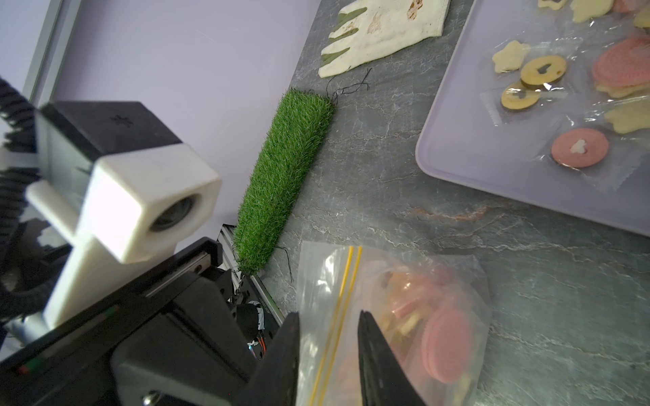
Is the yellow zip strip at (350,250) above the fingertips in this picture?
yes

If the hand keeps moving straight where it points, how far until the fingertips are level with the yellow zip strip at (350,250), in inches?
~0.9 in

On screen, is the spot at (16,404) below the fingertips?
yes

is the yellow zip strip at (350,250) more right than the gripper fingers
yes

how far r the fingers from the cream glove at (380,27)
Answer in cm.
~43.5 cm

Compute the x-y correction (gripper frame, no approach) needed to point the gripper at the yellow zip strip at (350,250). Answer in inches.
right: 0.4 in / up: 0.8 in

